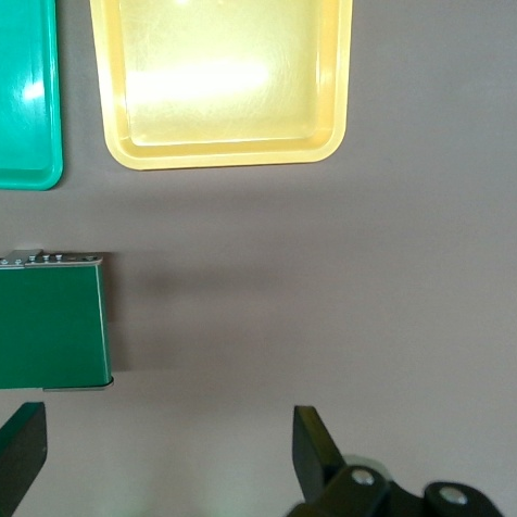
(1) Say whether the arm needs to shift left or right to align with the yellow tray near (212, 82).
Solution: right
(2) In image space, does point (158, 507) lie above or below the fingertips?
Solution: Below.
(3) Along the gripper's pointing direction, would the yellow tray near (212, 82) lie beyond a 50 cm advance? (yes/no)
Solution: No.
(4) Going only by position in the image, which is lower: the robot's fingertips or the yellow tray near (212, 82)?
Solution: The robot's fingertips.
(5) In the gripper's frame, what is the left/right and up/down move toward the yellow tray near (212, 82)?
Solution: Right: 2.6 cm, then up: 22.4 cm.
